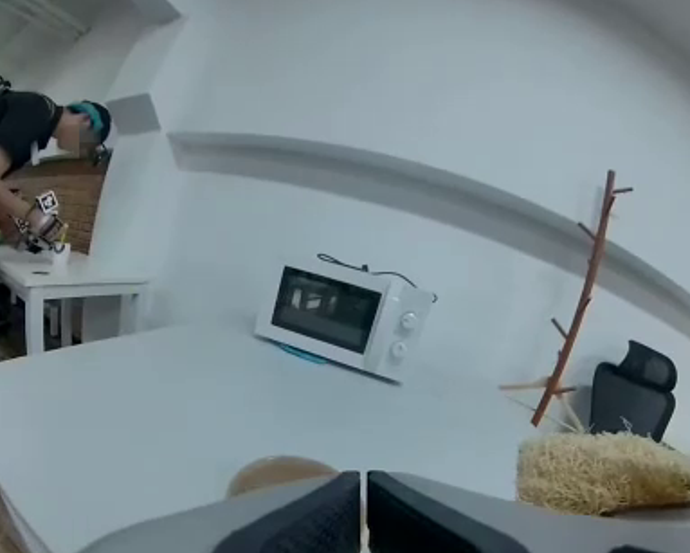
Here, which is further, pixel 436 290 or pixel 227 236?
pixel 227 236

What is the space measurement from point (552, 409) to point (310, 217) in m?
1.32

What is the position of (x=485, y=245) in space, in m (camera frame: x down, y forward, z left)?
(-0.145, 1.068, -0.577)

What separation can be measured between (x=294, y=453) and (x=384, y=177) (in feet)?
3.67

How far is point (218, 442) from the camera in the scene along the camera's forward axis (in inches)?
10.62

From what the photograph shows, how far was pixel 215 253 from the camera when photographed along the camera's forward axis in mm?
1293

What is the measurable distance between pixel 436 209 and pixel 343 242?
41.5 cm

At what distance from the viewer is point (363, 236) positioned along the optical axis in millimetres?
1166

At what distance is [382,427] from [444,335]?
2.424 feet

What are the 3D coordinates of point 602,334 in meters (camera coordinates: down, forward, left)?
(0.197, 0.920, -1.163)

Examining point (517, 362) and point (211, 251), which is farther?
point (211, 251)

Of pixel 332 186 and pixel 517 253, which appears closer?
pixel 517 253

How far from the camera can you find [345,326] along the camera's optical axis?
67.2cm

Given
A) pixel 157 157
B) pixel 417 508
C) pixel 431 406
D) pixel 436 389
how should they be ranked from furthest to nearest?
1. pixel 157 157
2. pixel 436 389
3. pixel 431 406
4. pixel 417 508

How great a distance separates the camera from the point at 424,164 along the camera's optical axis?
3.319ft

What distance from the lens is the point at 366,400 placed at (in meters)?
0.52

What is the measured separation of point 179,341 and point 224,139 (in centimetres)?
109.0

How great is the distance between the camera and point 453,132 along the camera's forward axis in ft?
3.26

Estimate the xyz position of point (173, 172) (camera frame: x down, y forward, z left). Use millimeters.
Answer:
(-594, 1353, 907)

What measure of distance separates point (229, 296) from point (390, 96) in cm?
111.2

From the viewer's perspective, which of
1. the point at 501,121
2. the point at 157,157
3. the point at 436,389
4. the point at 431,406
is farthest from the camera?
the point at 157,157

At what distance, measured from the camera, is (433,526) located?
5.2cm

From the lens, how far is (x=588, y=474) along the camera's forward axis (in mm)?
70
